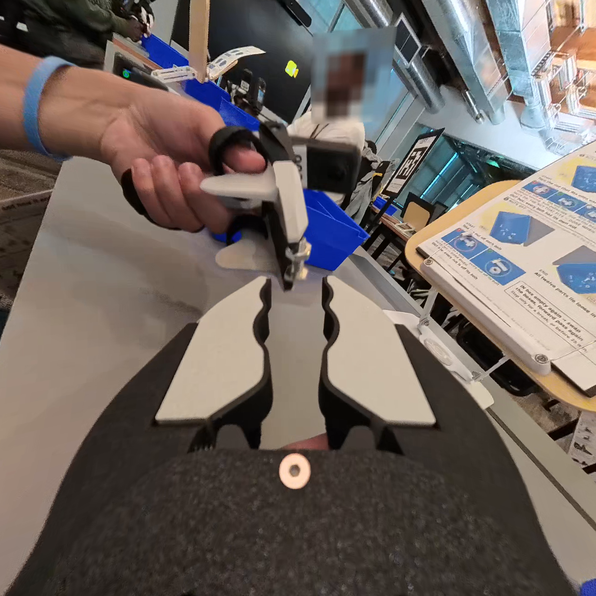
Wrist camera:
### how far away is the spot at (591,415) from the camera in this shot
roughly 62.8in

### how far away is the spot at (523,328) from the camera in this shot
roughly 13.1in

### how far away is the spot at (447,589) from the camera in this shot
roughly 1.4in

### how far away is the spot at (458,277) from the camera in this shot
roughly 15.6in

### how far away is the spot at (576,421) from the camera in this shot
roughly 68.5in

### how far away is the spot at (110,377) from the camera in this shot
roughly 6.5in

